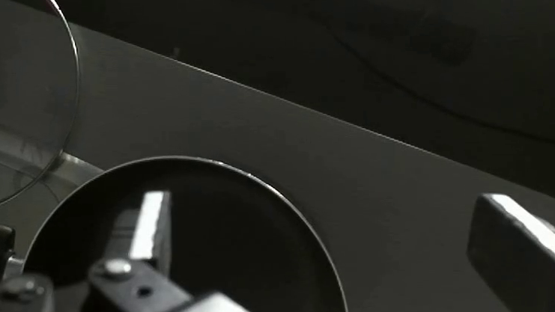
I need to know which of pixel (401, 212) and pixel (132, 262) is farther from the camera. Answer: pixel (401, 212)
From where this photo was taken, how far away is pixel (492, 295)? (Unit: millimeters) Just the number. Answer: 476
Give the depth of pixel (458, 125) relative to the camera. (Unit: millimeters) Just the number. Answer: 1210
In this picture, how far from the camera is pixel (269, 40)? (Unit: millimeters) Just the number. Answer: 1256
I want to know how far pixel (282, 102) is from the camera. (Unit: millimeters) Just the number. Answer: 483
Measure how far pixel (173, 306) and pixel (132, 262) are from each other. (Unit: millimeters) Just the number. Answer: 22
